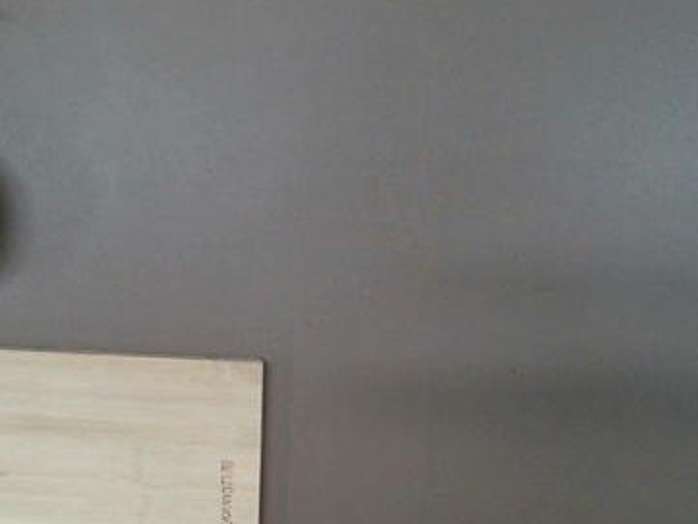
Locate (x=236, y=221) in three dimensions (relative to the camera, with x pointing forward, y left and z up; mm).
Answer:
(598, 90, 32)

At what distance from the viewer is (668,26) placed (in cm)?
60.0

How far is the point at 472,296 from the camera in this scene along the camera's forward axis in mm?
611

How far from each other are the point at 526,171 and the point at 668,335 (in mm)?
173

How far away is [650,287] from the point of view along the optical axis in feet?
2.02

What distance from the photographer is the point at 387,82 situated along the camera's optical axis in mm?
594

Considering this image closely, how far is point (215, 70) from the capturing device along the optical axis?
588 millimetres

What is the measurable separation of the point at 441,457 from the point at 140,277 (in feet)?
0.95

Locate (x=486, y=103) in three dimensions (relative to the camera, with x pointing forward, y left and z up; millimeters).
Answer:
(599, -103, 120)

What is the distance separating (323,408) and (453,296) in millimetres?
139

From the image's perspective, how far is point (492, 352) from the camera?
24.20 inches

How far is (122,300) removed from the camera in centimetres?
59.9

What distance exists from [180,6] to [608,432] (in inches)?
18.86

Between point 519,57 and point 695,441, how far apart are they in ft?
1.11

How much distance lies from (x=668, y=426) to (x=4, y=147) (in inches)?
22.88

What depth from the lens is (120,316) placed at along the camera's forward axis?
1.967 feet

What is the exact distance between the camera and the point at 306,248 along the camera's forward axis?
602mm

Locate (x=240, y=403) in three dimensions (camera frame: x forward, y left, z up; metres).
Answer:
(0.596, 0.088, -0.115)
